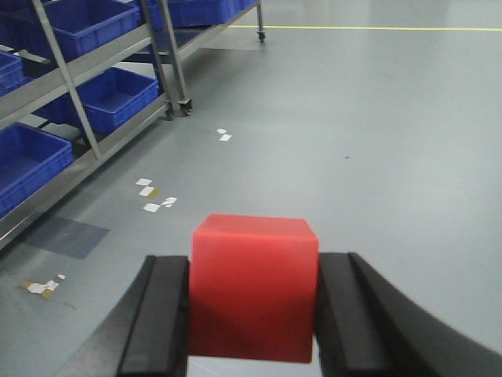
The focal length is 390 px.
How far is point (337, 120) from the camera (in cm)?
200.9
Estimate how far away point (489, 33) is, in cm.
262.3
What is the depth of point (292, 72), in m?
2.59
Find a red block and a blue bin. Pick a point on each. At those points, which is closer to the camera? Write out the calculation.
Red block: pixel (255, 265), depth ≈ 10.6 cm
Blue bin: pixel (34, 155), depth ≈ 180.0 cm
Compare the depths: 10.6 < 180.0
Closer: red block
